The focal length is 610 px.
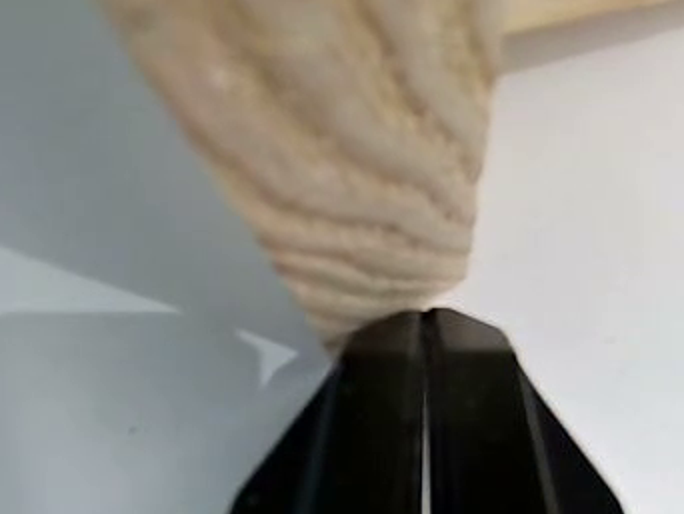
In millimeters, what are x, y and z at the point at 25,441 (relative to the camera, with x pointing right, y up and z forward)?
(-45, -26, 90)

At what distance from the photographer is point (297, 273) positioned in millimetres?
84

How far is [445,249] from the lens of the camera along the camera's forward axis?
0.286 ft

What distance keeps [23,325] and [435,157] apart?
0.068m

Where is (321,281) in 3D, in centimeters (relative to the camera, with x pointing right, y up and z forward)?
(-0.3, -0.3, 8.5)

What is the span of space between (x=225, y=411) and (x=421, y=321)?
32 mm

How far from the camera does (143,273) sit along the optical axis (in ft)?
0.328

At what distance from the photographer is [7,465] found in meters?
0.089

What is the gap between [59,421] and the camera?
0.091m

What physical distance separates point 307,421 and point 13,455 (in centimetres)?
4.8

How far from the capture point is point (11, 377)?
0.310 ft

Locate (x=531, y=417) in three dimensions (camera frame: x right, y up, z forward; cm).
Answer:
(2.2, -1.8, 6.7)

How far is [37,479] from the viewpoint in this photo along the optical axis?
0.288 ft

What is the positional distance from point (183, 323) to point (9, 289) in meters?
0.028

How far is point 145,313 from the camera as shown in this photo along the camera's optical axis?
97 mm

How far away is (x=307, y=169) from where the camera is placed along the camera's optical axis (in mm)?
70
